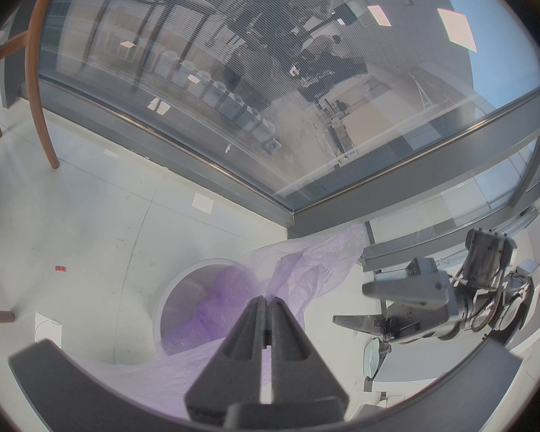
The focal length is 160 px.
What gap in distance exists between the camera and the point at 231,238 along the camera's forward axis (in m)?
0.611

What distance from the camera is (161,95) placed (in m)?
0.342

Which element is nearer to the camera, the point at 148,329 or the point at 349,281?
the point at 148,329

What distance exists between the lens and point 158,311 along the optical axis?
0.181 metres

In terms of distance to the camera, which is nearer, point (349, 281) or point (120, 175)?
point (120, 175)

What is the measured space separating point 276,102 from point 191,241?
498 millimetres

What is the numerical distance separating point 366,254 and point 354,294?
63.8cm

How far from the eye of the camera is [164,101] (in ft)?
1.187

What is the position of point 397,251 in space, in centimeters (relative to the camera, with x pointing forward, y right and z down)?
(150.4, 143.5, 39.7)

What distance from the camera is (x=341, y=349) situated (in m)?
0.904

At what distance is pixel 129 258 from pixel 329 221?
743mm

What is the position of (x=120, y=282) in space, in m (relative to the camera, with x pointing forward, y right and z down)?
(0.282, -0.370, 0.166)

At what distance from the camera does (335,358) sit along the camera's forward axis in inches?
31.80

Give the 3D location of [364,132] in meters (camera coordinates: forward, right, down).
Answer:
(0.468, 0.326, -0.283)

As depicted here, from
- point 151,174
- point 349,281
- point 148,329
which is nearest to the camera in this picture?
point 148,329

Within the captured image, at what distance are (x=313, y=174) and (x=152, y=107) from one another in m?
0.645

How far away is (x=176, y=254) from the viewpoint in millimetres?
424

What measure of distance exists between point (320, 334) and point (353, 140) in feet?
3.201

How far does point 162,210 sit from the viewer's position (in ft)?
1.423

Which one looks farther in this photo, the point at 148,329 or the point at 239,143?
the point at 239,143

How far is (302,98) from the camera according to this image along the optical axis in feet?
1.279

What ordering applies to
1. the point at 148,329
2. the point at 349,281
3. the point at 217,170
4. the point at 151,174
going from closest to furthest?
1. the point at 148,329
2. the point at 151,174
3. the point at 217,170
4. the point at 349,281

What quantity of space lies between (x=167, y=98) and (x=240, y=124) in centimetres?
24.3
